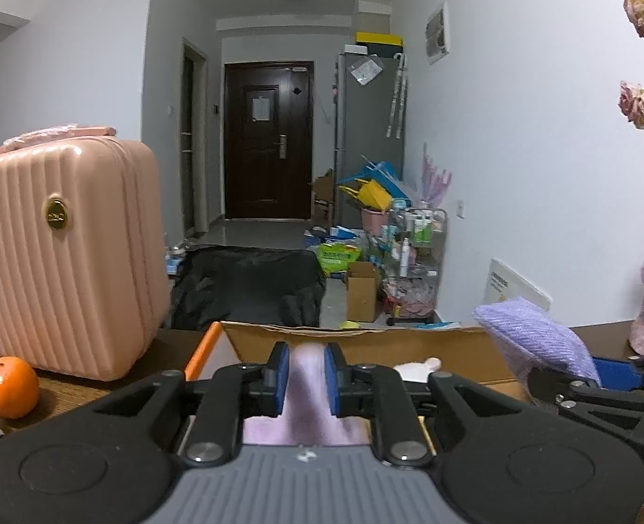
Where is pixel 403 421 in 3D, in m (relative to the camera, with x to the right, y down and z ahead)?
(0.018, 0.035, 0.070)

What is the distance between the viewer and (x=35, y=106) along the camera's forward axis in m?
1.976

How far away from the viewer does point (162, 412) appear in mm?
70

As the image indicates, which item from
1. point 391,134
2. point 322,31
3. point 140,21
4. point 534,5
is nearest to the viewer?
point 534,5

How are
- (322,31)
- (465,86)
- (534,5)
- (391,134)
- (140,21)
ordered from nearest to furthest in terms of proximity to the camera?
(534,5), (465,86), (140,21), (391,134), (322,31)

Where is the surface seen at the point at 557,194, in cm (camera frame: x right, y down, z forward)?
(73.4, -21.0, 88.9)

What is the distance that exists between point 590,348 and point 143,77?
2804mm

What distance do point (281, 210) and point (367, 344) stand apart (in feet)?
14.719

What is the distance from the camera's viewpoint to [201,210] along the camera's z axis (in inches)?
146.98

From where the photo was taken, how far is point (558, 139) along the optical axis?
2.805ft

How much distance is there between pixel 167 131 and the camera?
2.668m

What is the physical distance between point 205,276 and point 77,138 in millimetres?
917

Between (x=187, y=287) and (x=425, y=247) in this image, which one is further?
(x=425, y=247)

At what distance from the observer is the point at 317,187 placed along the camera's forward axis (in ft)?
14.136

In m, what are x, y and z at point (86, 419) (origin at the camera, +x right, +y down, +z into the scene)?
(-0.051, 0.035, 0.058)

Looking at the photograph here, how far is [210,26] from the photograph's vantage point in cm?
333.3

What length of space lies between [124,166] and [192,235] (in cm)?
362.8

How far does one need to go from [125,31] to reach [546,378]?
9.721 feet

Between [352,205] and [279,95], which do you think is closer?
[352,205]

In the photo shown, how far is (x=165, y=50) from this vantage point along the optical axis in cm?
231.8

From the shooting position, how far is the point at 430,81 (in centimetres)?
197.8

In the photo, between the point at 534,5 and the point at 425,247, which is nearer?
the point at 534,5

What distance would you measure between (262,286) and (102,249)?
86.9 centimetres
